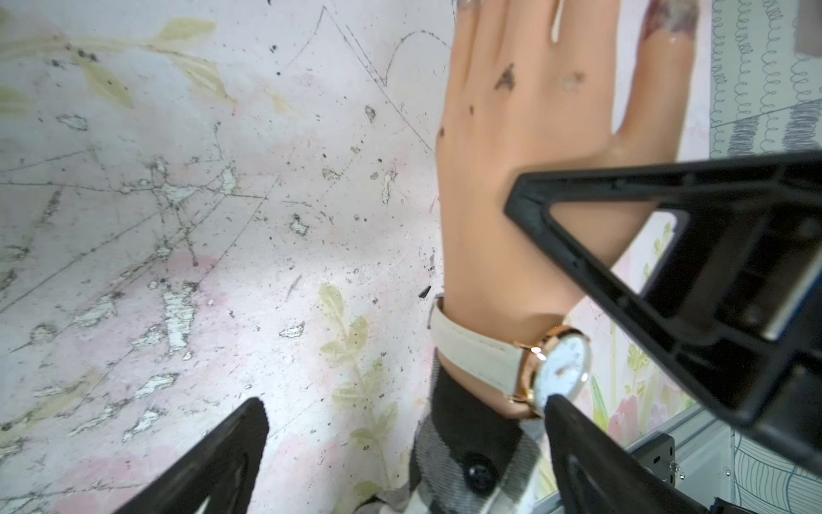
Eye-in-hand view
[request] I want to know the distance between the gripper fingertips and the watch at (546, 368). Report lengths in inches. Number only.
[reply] 2
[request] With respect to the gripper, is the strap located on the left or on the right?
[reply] right
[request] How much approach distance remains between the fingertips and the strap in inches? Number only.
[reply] 1
